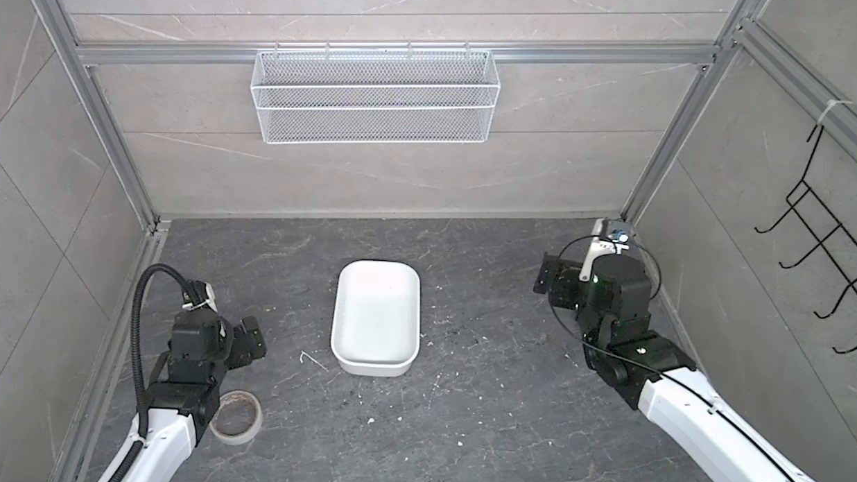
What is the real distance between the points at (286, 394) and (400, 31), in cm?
69.7
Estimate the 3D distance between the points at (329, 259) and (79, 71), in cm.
60.5
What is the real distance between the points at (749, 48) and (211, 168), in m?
1.059
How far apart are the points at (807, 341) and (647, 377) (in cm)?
46.7
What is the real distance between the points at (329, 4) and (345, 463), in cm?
79.3
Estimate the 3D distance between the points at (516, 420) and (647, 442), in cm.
22.3
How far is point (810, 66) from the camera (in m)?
0.775
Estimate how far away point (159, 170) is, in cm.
115.9
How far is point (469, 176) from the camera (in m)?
1.174
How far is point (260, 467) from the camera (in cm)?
85.6
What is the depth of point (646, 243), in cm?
123.9
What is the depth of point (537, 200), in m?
1.245
